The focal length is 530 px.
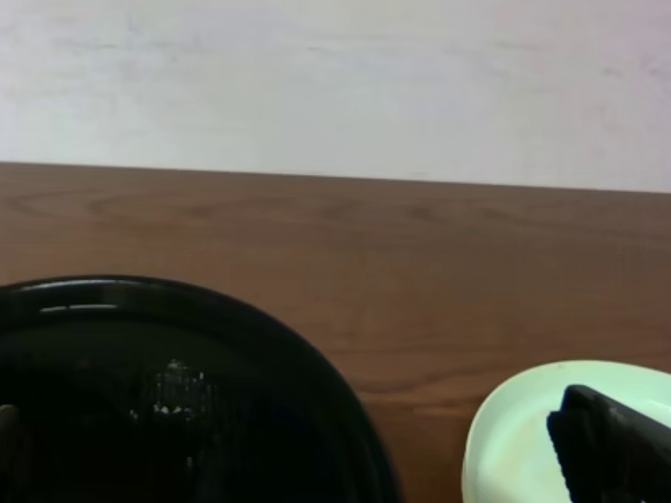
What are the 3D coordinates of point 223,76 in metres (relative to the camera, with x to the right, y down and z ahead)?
(-0.119, -0.186, 0.553)

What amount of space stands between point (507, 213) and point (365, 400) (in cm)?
31.9

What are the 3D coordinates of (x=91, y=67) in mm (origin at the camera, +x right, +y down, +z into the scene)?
(-262, -197, 542)

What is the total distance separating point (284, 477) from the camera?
0.27 metres

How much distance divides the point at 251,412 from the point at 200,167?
0.37 metres

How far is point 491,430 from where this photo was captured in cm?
28.5

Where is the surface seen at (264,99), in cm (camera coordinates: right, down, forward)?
(-7.7, -16.4, 56.7)

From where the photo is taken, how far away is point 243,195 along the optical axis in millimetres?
563

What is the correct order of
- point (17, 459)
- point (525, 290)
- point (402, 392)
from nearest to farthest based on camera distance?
point (17, 459), point (402, 392), point (525, 290)

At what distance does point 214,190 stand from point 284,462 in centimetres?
35.6

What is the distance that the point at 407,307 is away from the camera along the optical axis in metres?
0.42

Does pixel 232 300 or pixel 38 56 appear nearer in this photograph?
pixel 232 300

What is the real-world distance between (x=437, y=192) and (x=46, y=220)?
0.41 metres

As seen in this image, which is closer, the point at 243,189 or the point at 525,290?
the point at 525,290

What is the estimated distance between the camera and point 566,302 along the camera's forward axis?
440 millimetres

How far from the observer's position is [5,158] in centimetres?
59.2

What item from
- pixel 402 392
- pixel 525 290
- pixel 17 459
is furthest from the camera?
pixel 525 290

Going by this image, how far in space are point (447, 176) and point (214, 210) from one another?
10.65 inches

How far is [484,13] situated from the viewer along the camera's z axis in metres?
0.54

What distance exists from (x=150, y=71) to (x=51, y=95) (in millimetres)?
119

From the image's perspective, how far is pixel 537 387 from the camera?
30.8 centimetres

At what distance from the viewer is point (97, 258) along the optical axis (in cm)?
43.9
